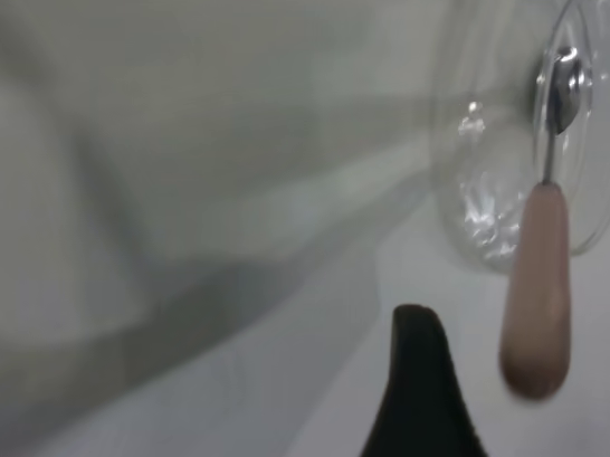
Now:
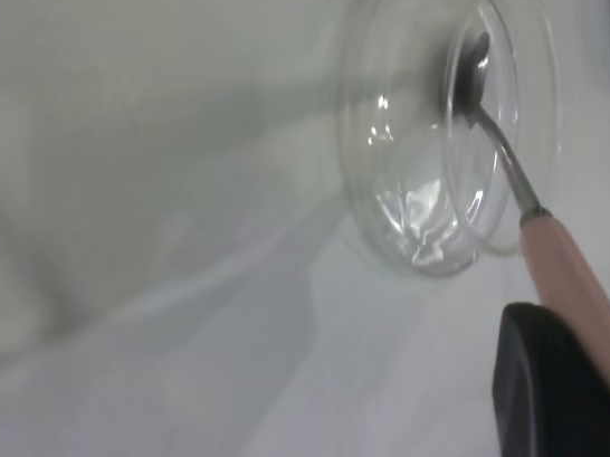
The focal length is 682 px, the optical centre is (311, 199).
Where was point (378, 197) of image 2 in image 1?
[461, 185]
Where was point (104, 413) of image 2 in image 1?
[231, 342]
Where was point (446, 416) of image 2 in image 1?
[498, 410]
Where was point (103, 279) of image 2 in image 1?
[244, 219]
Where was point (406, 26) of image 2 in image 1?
[504, 31]
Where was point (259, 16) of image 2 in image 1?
[389, 2]
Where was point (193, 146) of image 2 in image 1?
[325, 112]
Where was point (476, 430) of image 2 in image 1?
[521, 430]
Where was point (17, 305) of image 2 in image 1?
[179, 229]
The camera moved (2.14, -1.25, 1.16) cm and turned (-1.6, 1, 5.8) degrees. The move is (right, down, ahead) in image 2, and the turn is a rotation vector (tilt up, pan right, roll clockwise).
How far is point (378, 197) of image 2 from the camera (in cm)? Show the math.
Same point in image 1: (461, 185)
Lens distortion: small
Without the rotation = (461, 185) rotated by (1.6, -1, -5.8) degrees = (446, 152)
Parallax in x = 446 - 378 = 68 px
Pixels from centre = 446 - 311 = 135 px
Depth = (focal length * move right - pixels from centre * move ahead) / parallax = (682 * 2.14 - 135 * 1.16) / 68 = (1459.48 - 156.6) / 68 = 1302.88 / 68 = 19.2 cm
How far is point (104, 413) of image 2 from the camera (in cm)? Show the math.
Same point in image 1: (231, 342)
Lens distortion: small
Without the rotation = (231, 342) rotated by (1.6, -1, -5.8) degrees = (233, 330)
Parallax in x = 233 - 104 = 129 px
Pixels from centre = 233 - 311 = -78 px
Depth = (focal length * move right - pixels from centre * move ahead) / parallax = (682 * 2.14 - (-78) * 1.16) / 129 = (1459.48 - (-90.48)) / 129 = 1549.96 / 129 = 12.0 cm
